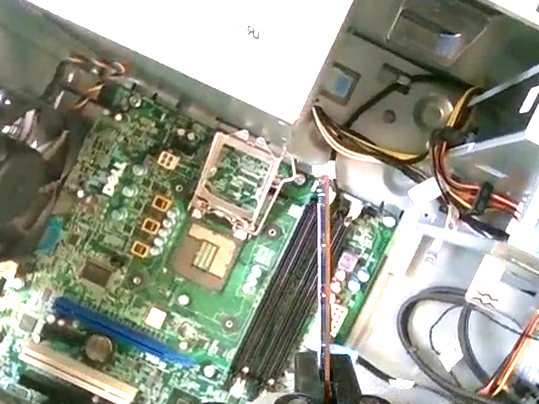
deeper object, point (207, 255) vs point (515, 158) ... Point (207, 255).
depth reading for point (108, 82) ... 35.4 cm.
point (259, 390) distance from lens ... 33.7 cm.
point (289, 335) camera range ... 34.7 cm.
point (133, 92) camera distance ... 35.5 cm.
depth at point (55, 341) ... 35.4 cm.
